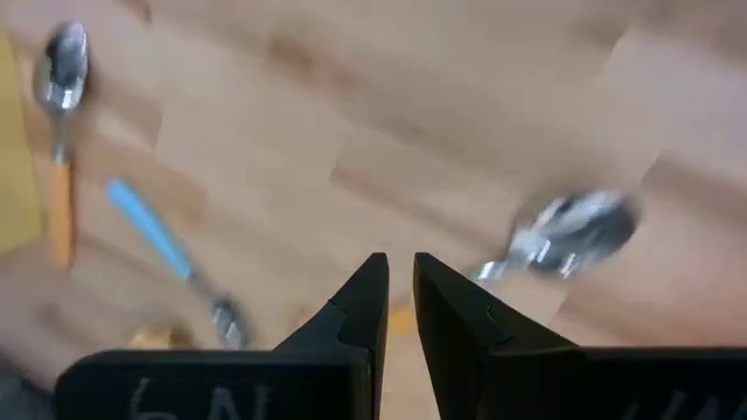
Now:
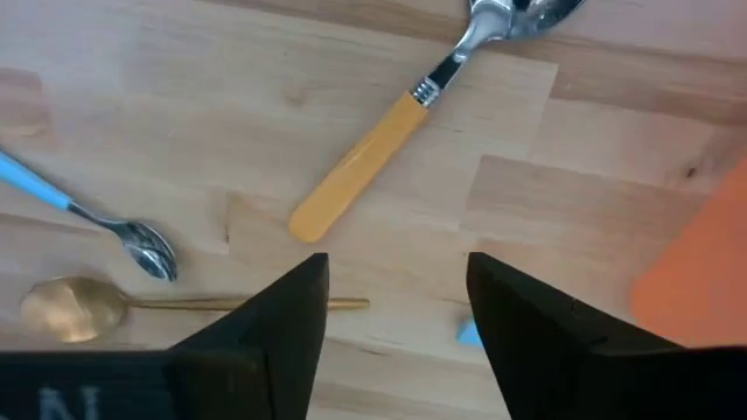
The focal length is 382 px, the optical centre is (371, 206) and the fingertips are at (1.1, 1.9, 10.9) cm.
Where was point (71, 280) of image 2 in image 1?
[169, 326]
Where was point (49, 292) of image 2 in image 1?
[156, 330]
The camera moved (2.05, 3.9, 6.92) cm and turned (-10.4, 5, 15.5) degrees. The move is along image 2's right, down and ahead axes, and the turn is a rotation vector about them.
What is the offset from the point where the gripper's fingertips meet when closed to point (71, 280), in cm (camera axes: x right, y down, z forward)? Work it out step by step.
In image 1: (169, 326)
Lens distortion: small
Corrected for the turn = (169, 326) rotated by (10.4, -5, -15.5) degrees = (167, 311)
Shift in x = 167 − 71 = 96 px
Pixels from centre = 167 − 371 = -204 px
Depth = (focal length × move right − pixels from centre × move ahead) ÷ shift = (382 × 2.05 − (-204) × 6.92) ÷ 96 = (783.1 − (-1411.68)) ÷ 96 = 2194.78 ÷ 96 = 22.9 cm
Right of the camera ≈ -18.2 cm
Down from the camera ≈ 4.5 cm
From the fingertips = (right, down, depth) − fingertips = (-18.2, 4.5, 22.9) − (1.1, 1.9, 10.9) = (-19.3, 2.6, 12.0) cm
Is that point where the fingertips would close? no
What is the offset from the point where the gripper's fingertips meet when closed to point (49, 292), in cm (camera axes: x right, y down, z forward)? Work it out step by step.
In image 1: (156, 330)
Lens distortion: small
Corrected for the turn = (156, 330) rotated by (10.4, -5, -15.5) degrees = (156, 318)
Shift in x = 156 − 49 = 107 px
Pixels from centre = 156 − 371 = -215 px
Depth = (focal length × move right − pixels from centre × move ahead) ÷ shift = (382 × 2.05 − (-215) × 6.92) ÷ 107 = (783.1 − (-1487.8)) ÷ 107 = 2270.9 ÷ 107 = 21.2 cm
Right of the camera ≈ -18.1 cm
Down from the camera ≈ 4.8 cm
From the fingertips = (right, down, depth) − fingertips = (-18.1, 4.8, 21.2) − (1.1, 1.9, 10.9) = (-19.2, 2.9, 10.3) cm
Is that point where the fingertips would close? no
